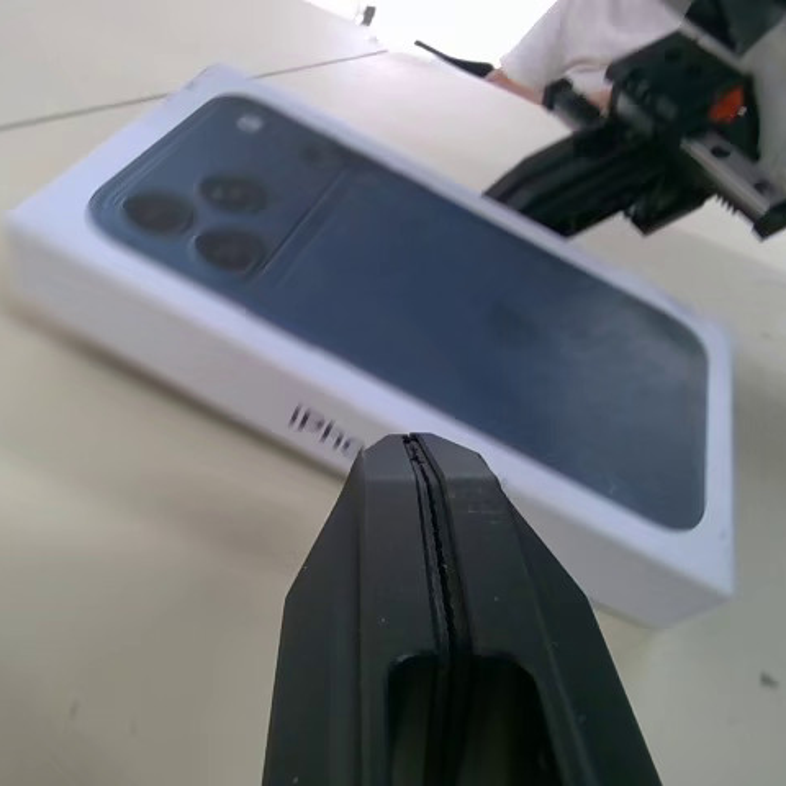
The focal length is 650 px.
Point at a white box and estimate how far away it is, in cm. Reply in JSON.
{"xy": [657, 573], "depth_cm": 13.1}
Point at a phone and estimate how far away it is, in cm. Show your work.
Location: (246, 203)
Edges: (146, 151), (705, 439)
Apparent span = √((705 - 146)² + (439 - 151)²) = 629 px
Physical span ≈ 15.3 cm
Depth = focal length × physical span / apparent span = 650 × 15.3 / 629 = 15.8 cm
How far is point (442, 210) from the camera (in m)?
0.187
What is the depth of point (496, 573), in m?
0.065
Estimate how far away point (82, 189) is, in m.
0.136
